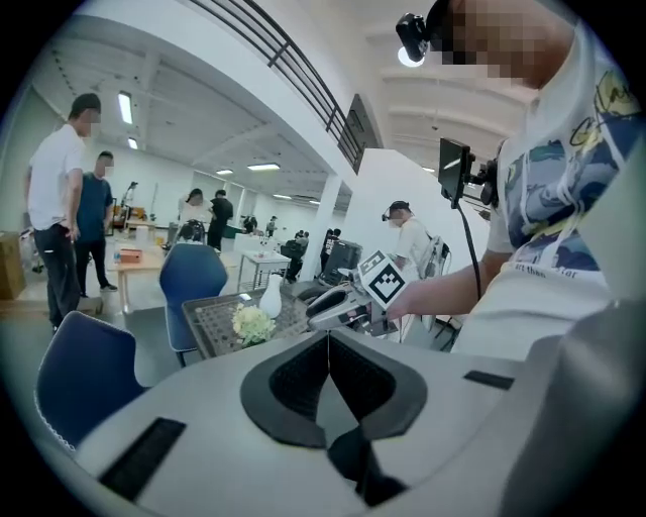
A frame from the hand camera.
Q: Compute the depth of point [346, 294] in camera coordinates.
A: around 0.3 metres
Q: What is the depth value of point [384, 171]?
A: around 3.4 metres
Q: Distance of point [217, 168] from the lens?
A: around 4.3 metres
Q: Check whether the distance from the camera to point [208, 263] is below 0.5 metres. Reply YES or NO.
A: NO
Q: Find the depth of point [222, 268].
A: around 1.0 metres
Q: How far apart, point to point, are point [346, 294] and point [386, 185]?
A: around 3.9 metres
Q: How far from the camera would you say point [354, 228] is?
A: around 3.7 metres
